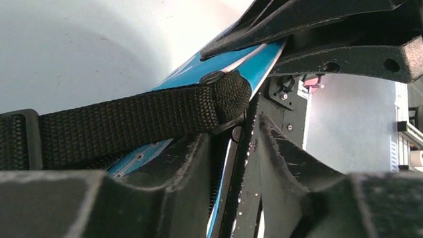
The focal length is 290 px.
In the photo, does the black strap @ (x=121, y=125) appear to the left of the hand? yes
